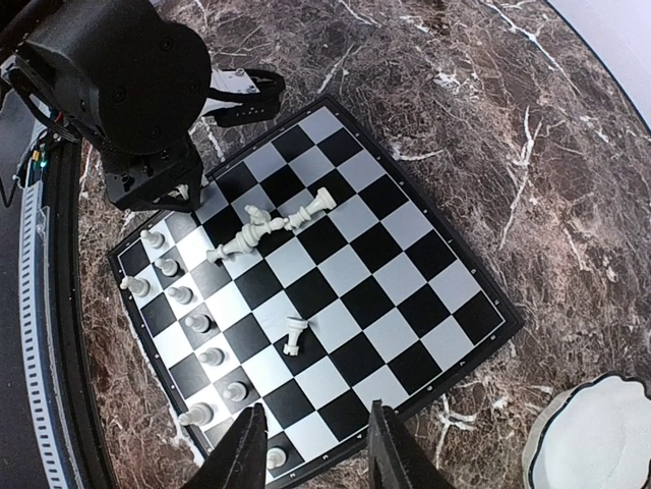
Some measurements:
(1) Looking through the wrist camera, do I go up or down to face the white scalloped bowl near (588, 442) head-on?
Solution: Go down to aim at the white scalloped bowl.
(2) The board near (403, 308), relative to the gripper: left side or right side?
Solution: Right!
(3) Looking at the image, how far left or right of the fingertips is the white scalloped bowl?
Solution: About 0.237 m to the right.
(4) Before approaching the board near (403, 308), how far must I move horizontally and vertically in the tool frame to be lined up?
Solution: The gripper should go 0.066 m to the right and 0.069 m down.
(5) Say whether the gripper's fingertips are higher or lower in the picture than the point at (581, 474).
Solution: The gripper's fingertips are higher in the picture.
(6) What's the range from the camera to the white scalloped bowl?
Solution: 0.206 m.
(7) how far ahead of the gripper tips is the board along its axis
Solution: 0.153 m or so.
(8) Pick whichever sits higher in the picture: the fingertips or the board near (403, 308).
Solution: In the picture, the board near (403, 308) appears higher than the fingertips.
